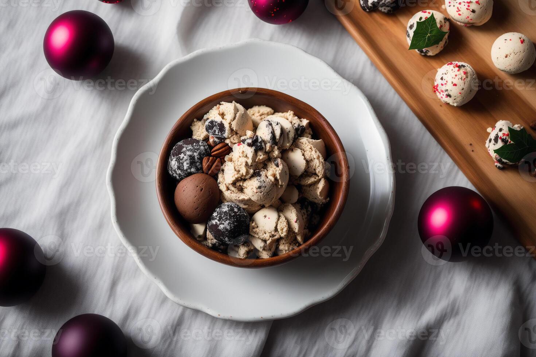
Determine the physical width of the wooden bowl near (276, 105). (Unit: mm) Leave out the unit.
148
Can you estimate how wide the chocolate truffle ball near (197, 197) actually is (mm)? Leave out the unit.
38
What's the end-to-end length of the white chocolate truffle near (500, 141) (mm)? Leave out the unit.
40
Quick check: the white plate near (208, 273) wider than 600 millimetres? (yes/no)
No.
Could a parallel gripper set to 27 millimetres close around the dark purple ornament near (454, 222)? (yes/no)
No.
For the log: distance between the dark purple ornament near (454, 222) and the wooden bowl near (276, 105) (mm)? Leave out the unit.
174
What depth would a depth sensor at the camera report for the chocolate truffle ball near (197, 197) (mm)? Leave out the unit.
399
